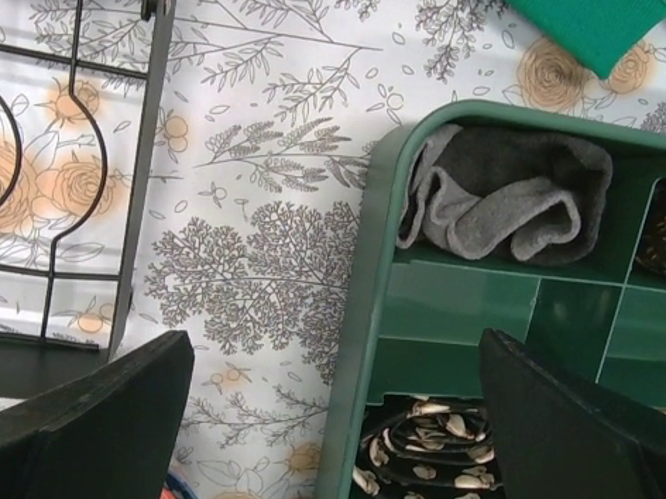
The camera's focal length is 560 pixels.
From the lens, the spot at pixel (227, 214) is about 27.6 centimetres away.
In camera coordinates, the spot at pixel (598, 267) has a depth of 25.4 centimetres.
The spot at pixel (69, 119) lies at roughly 25.5 centimetres from the camera.
distance from the spot at pixel (69, 119) to the spot at pixel (598, 267) is roughly 25.2 centimetres
The spot at pixel (521, 74) is at a depth of 28.3 centimetres.
